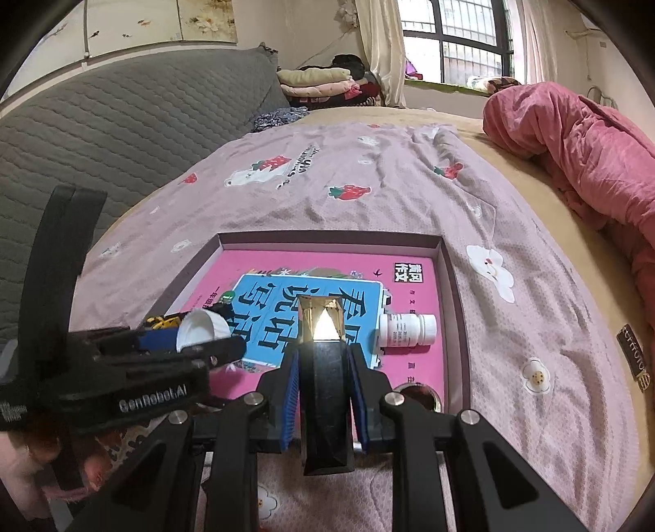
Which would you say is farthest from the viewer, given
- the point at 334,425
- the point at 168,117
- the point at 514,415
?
the point at 168,117

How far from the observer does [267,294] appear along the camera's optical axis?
270mm

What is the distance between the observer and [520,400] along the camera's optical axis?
14.9 cm

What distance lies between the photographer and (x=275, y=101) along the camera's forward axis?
1271 millimetres

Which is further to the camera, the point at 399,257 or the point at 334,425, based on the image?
the point at 399,257

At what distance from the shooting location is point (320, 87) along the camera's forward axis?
4.364 feet

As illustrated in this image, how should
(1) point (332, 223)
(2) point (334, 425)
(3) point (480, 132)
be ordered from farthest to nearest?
(3) point (480, 132) > (1) point (332, 223) > (2) point (334, 425)

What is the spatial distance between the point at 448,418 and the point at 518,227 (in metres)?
0.345

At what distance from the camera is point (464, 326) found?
0.173m

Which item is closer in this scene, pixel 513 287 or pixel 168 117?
pixel 513 287

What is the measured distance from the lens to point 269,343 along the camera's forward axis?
0.220m

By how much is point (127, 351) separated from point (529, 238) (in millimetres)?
458

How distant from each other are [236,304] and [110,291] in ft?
0.879

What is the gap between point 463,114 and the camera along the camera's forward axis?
188.8 centimetres

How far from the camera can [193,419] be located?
66 millimetres

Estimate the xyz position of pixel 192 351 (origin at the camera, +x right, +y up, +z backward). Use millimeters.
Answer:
(-74, -36, -123)

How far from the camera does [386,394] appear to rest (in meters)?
0.078

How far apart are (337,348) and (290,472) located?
117mm

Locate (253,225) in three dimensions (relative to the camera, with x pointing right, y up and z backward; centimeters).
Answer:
(-11.5, 9.9, -38.5)

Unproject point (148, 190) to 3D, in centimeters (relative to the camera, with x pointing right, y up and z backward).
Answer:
(-57.4, 31.4, -62.8)

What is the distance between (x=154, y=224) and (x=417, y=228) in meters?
0.517

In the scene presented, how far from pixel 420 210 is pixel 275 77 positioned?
1.636m

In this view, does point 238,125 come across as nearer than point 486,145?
No
